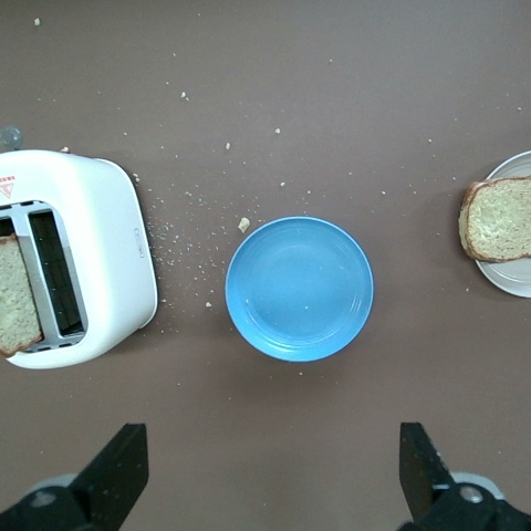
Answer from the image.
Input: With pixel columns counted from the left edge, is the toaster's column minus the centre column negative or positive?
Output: negative
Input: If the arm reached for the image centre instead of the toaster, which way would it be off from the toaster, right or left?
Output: right
